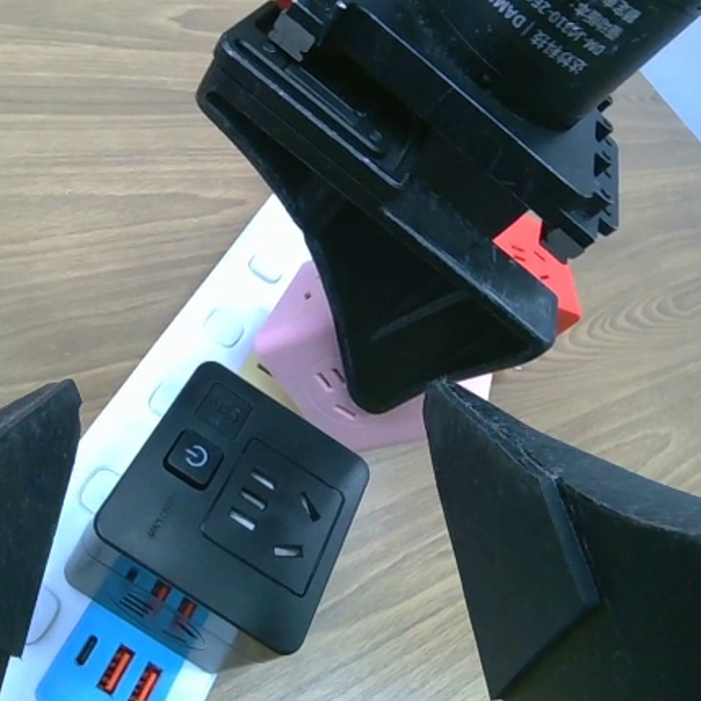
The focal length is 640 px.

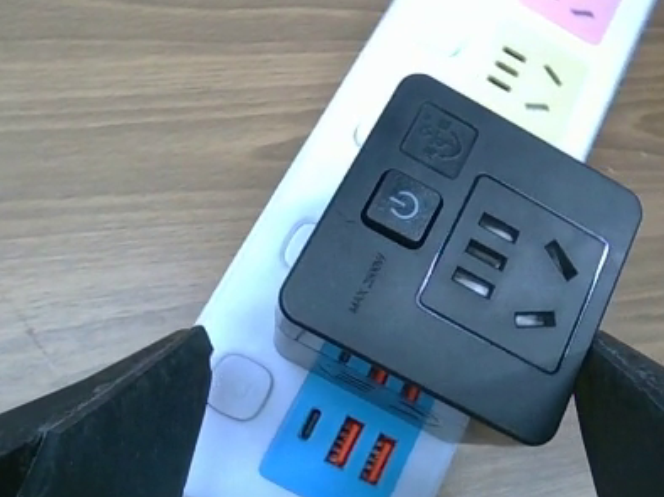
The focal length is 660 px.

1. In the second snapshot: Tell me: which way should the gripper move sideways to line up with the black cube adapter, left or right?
right
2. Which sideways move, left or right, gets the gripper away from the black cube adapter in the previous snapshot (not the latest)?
right
